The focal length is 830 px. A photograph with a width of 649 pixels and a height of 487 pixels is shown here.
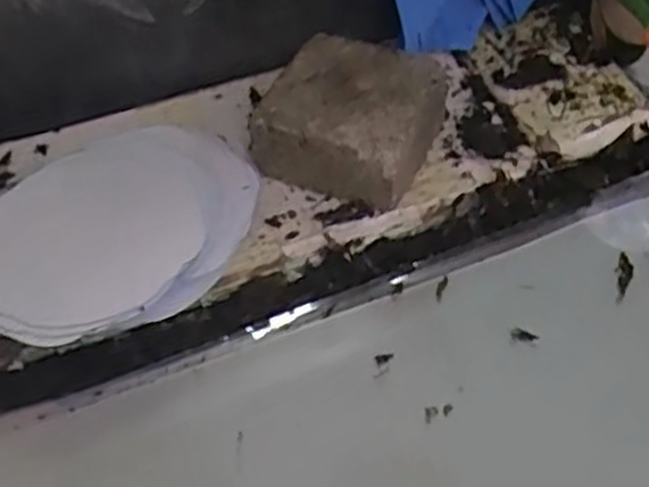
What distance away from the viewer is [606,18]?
0.611 meters

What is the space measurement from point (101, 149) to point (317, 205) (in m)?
0.154

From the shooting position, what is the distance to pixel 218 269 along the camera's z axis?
50.6 centimetres

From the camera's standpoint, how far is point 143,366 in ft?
1.583

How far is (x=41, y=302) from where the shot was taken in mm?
512

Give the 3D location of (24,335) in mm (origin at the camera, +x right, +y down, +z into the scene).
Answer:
(-169, 51, 473)

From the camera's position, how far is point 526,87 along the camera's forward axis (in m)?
0.588

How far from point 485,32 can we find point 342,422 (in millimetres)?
330

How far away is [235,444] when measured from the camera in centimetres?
44.6

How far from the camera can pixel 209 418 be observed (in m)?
0.457

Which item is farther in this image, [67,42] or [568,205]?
[67,42]

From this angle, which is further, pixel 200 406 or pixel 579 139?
pixel 579 139

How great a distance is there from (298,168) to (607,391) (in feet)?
0.762

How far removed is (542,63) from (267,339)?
290mm

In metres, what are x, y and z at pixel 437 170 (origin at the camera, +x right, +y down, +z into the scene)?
(0.075, -0.049, 0.556)

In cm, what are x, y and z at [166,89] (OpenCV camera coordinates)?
(-11.8, -11.5, 62.5)

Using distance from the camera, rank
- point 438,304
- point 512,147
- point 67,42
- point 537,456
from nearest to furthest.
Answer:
point 537,456 → point 438,304 → point 512,147 → point 67,42

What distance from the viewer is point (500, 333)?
478 mm

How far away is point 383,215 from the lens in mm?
535

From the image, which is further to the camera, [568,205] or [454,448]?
[568,205]

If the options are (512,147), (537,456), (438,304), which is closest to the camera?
(537,456)

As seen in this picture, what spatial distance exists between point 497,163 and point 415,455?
0.215m

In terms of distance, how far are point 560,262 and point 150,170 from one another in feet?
0.890
